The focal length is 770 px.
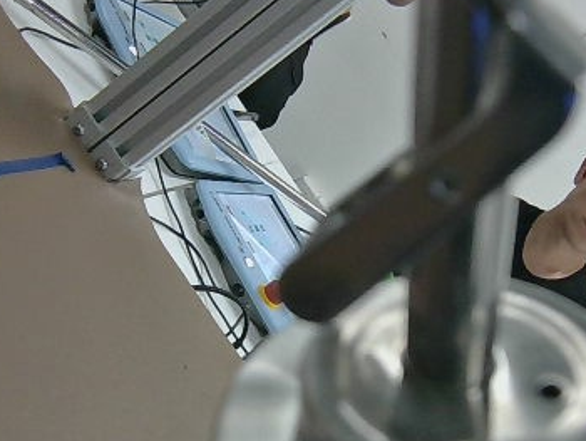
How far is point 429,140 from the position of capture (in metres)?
0.125

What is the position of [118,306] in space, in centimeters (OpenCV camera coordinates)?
(-12.6, 6.2, 56.7)

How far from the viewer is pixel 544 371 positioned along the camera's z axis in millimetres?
141

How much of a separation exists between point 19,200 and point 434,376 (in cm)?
46.1

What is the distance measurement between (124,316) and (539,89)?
48.5cm

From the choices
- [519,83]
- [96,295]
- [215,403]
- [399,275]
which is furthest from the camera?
[215,403]

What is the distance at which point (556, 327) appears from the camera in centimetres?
15.1

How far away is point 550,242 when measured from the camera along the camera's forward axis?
4.978ft

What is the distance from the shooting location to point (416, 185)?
12.5 cm

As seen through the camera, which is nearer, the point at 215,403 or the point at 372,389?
the point at 372,389

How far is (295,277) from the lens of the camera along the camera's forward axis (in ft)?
0.446

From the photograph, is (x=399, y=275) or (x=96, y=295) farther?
(x=96, y=295)

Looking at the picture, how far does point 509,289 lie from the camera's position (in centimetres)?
16.3

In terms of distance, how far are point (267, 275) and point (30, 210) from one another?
17.71 inches

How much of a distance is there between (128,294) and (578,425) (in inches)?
19.19

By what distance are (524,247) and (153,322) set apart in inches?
44.46

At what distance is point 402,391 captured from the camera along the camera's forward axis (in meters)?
0.139

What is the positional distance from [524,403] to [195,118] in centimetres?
50.5

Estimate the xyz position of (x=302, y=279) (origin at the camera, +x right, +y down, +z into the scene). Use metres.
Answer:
(0.002, 0.010, 0.135)

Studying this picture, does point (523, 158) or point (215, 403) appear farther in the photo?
point (215, 403)

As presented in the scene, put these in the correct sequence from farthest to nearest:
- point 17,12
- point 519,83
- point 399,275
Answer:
point 17,12 → point 399,275 → point 519,83

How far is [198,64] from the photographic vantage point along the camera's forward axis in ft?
1.967

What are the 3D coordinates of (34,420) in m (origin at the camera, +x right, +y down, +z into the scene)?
(-0.145, 0.113, 0.442)
